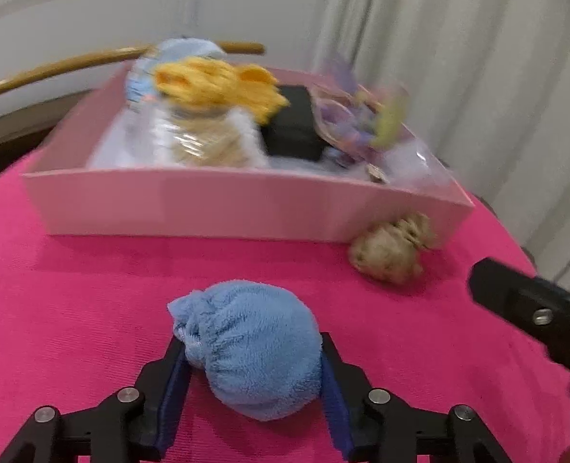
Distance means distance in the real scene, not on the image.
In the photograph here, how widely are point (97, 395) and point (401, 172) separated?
21.9 cm

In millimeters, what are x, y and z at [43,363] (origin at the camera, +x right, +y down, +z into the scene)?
(-117, 62, 101)

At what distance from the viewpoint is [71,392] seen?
97 millimetres

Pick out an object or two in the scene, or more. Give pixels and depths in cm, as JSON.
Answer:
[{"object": "pink round table", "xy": [58, 311], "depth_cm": 12.3}, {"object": "light-blue terry pouch", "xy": [250, 350], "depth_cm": 9.0}]

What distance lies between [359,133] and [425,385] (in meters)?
0.170

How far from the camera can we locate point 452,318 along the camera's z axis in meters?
0.181

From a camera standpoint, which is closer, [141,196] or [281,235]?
[141,196]

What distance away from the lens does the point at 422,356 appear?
155 mm

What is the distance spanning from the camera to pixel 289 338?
9.6 centimetres

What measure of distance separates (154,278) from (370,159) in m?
0.163

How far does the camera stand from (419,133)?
1.065 m

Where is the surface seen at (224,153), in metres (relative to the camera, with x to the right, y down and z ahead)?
(-0.035, -0.046, 0.172)

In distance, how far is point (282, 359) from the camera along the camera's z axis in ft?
0.303

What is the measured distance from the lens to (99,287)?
14.1 cm

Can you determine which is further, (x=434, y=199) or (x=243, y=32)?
(x=243, y=32)

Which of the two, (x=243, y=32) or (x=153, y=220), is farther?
(x=243, y=32)

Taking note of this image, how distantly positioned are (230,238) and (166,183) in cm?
5.8

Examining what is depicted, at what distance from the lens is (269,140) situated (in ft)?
0.749
